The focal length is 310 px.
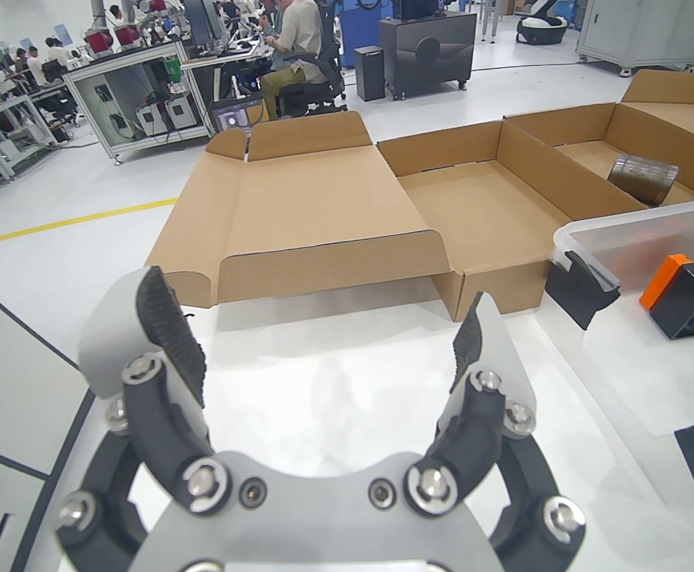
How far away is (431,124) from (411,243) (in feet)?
9.079

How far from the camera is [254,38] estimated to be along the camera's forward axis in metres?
2.633

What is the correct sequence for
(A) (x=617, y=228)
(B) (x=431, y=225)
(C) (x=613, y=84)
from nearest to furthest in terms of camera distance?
(A) (x=617, y=228) → (B) (x=431, y=225) → (C) (x=613, y=84)

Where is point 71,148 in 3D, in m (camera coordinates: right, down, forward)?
(-3.635, -1.824, 3.488)

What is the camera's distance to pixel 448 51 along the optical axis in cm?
287.5

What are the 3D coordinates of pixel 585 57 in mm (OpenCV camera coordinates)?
(2901, -2768, 3603)

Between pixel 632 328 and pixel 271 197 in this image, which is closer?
pixel 632 328

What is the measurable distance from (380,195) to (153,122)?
3399 mm

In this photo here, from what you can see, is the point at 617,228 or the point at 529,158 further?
the point at 529,158

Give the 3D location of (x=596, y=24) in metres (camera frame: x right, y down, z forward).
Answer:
(2.624, -2.725, 3.024)

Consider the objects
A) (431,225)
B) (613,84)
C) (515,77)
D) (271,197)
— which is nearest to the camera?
(271,197)

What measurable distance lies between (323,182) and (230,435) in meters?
0.311

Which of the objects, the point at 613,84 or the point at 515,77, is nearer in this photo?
the point at 613,84

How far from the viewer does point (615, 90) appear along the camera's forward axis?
2.712 metres

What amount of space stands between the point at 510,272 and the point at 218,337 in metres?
0.296

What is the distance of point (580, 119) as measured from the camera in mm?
521

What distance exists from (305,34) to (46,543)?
10.780 feet

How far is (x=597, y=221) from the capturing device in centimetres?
25.8

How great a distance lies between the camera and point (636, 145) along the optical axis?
497 mm

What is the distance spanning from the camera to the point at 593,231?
25.4cm

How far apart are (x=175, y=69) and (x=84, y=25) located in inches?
168.39

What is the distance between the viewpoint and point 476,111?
2.667m

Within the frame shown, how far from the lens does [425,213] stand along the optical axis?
0.444 meters
